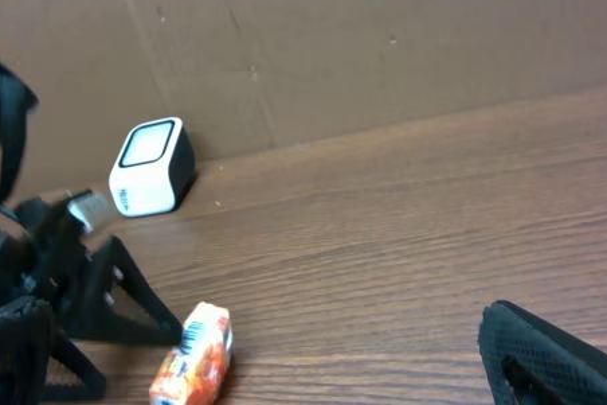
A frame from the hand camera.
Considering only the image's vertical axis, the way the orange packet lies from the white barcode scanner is down.
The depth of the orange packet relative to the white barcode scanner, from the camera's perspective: closer.
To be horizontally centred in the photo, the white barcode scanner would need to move right.
